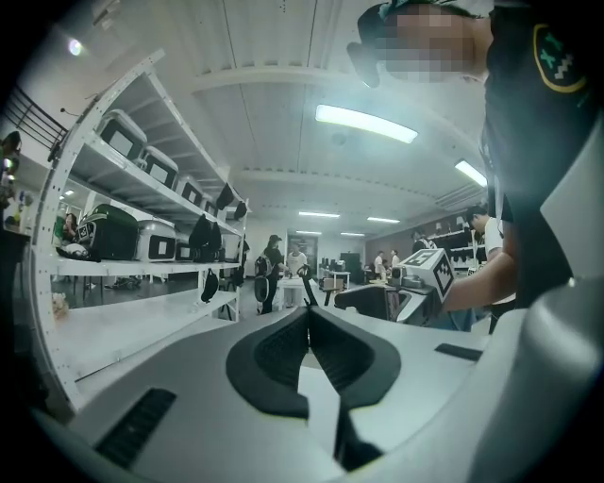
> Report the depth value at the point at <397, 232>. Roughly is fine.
482 cm
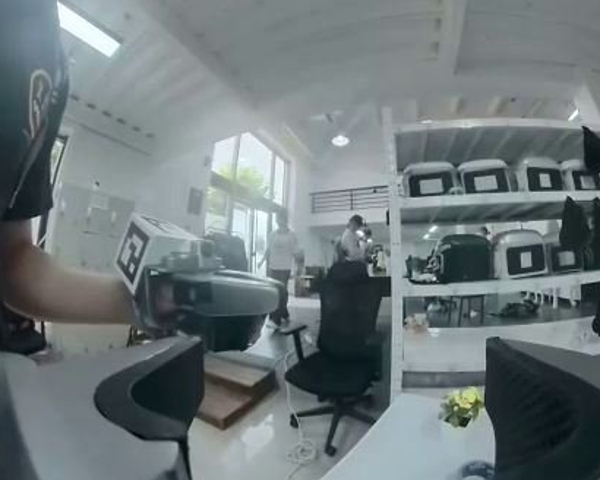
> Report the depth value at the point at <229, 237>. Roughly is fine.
403 cm
